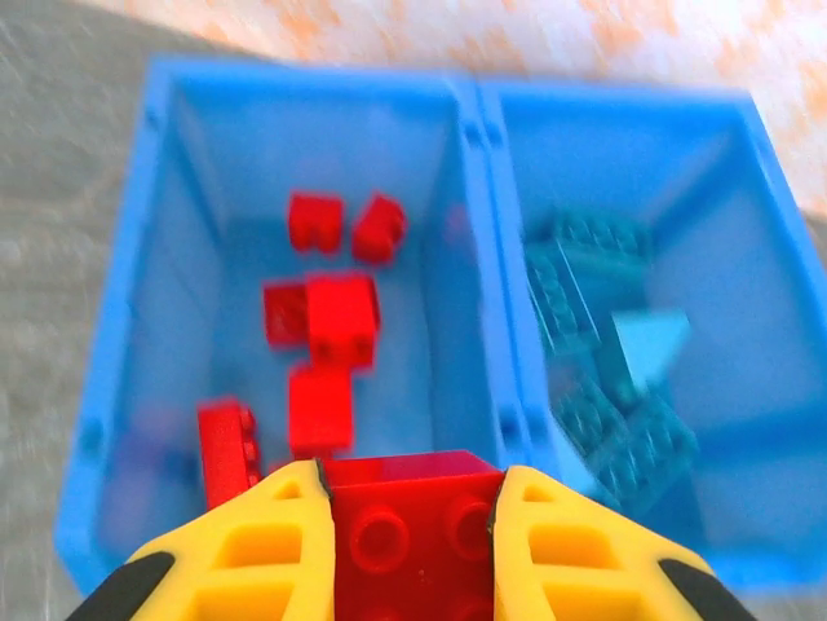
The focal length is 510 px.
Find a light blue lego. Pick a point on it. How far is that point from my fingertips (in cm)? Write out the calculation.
Where the fingertips would meet: at (413, 500), depth ≈ 9.4 cm
Light blue lego: at (566, 326), depth ≈ 30.0 cm
Forward = object depth - fingertip depth = 30.0 - 9.4 = 20.6 cm
Right of the fingertips ≈ 9.3 cm
Down from the fingertips ≈ -2.6 cm
Distance = √(forward² + right² + down²) = √(20.6² + 9.3² + (-2.6)²) = 22.8 cm
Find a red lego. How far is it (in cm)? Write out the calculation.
Pixel: (225, 419)
Opposite edges: (202, 454), (258, 449)
Size in pixels = √((258 - 202)² + (454 - 449)²) = 56 px
Actual size ≈ 2.5 cm
Depth = focal length × actual size / size in pixels = 510 × 2.5 / 56 = 22.8 cm
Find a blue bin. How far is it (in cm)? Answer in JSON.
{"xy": [681, 164], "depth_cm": 29.3}
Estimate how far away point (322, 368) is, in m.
0.26
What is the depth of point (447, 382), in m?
0.26
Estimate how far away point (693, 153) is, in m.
0.28
